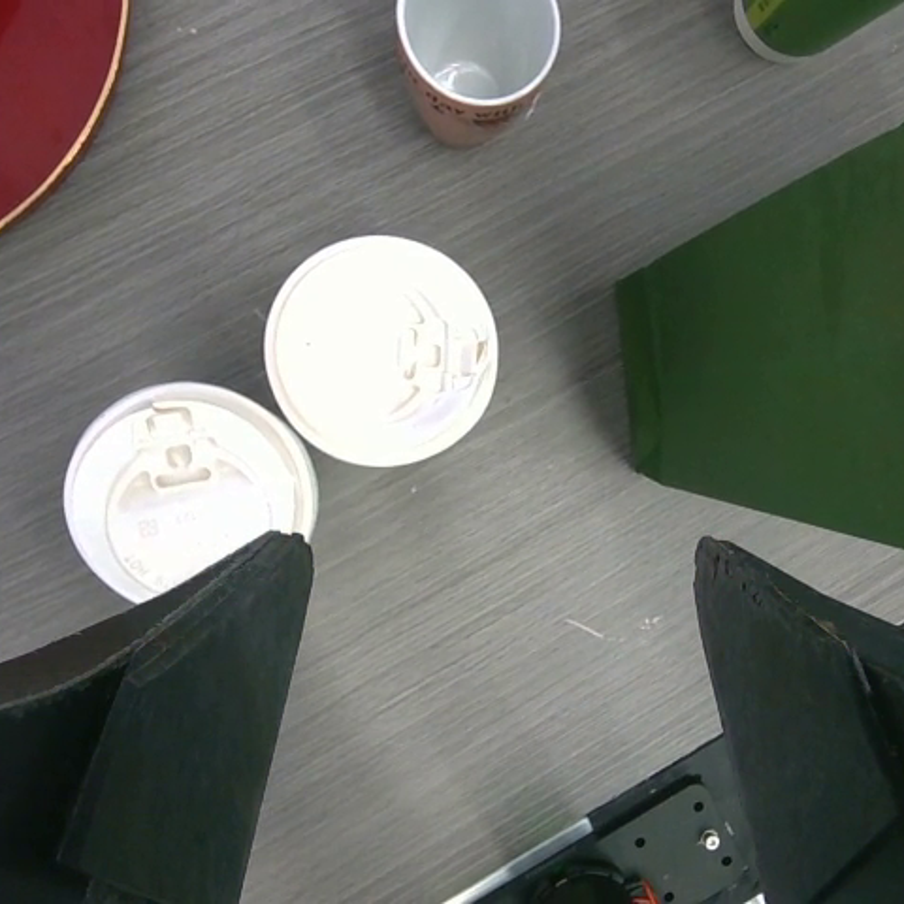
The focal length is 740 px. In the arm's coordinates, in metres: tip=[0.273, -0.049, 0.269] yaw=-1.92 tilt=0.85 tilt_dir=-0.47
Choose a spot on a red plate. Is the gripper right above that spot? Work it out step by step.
Red plate: at (14, 76)
Going straight down, the gripper lands at: (438, 471)
Error right in the image ≈ -0.204 m
Error up in the image ≈ 0.192 m
Image right, in the arm's axes = (cos(yaw), sin(yaw)) = (cos(-1.92), sin(-1.92)) = (-0.342, -0.940)
Image up, in the arm's axes = (-sin(yaw), cos(yaw)) = (0.940, -0.342)
Move = error right · image right + error up · image up = -0.204 · (-0.342, -0.940) + 0.192 · (0.940, -0.342) = (0.250, 0.126) m
Goal = tip + move = (0.273, -0.049) + (0.250, 0.126) = (0.523, 0.077) m
Distance to move = √(0.250² + 0.126²) = 0.280 m
Lined up (within 0.02 m)? 0.280 ≥ 0.02, so no
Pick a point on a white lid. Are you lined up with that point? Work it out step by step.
White lid: at (185, 471)
Going straight down, the gripper lands at: (438, 471)
Error right in the image ≈ -0.098 m
Error up in the image ≈ 0.007 m
Image right, in the arm's axes = (cos(yaw), sin(yaw)) = (cos(-1.92), sin(-1.92)) = (-0.342, -0.940)
Image up, in the arm's axes = (-sin(yaw), cos(yaw)) = (0.940, -0.342)
Move = error right · image right + error up · image up = -0.098 · (-0.342, -0.940) + 0.007 · (0.940, -0.342) = (0.040, 0.090) m
Goal = tip + move = (0.273, -0.049) + (0.040, 0.090) = (0.313, 0.041) m
Distance to move = √(0.040² + 0.090²) = 0.098 m
Lined up (within 0.02 m)? 0.098 ≥ 0.02, so no
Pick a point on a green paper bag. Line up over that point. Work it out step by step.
Green paper bag: at (876, 358)
Going straight down, the gripper lands at: (438, 471)
Error right in the image ≈ 0.109 m
Error up in the image ≈ 0.043 m
Image right, in the arm's axes = (cos(yaw), sin(yaw)) = (cos(-1.92), sin(-1.92)) = (-0.342, -0.940)
Image up, in the arm's axes = (-sin(yaw), cos(yaw)) = (0.940, -0.342)
Move = error right · image right + error up · image up = 0.109 · (-0.342, -0.940) + 0.043 · (0.940, -0.342) = (0.003, -0.117) m
Goal = tip + move = (0.273, -0.049) + (0.003, -0.117) = (0.276, -0.166) m
Distance to move = √(0.003² + (-0.117)²) = 0.117 m
Lined up before the move (within 0.02 m)? 0.117 ≥ 0.02, so no
